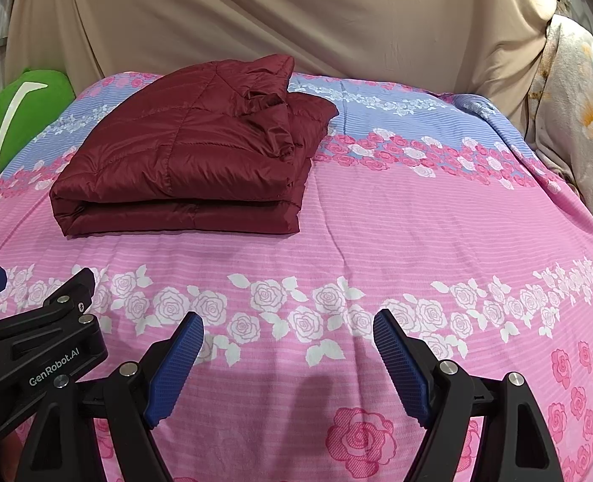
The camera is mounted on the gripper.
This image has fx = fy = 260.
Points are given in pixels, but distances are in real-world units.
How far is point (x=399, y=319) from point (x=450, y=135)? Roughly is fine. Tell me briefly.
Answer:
Somewhere around 0.45 m.
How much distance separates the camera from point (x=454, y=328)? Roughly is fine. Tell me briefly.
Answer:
About 0.16 m.
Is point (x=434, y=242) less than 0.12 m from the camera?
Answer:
No.
